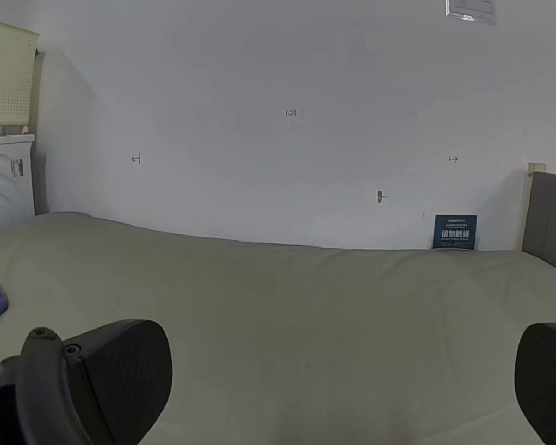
How far is point (479, 65) from where the picture was taken? Use m. about 0.865 meters
I want to know how far point (245, 239) is from the camera. Use m. about 1.181 meters
What's the camera depth reading for point (156, 313)? Use m. about 0.619 meters
